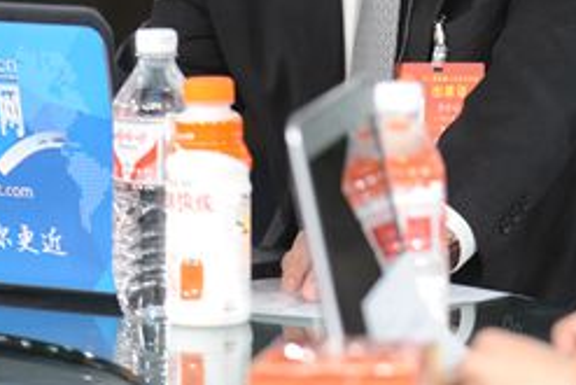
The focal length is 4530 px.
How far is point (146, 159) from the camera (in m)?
3.556
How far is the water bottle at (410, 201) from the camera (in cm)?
328.0
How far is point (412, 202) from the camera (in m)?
3.246
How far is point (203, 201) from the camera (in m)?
3.516
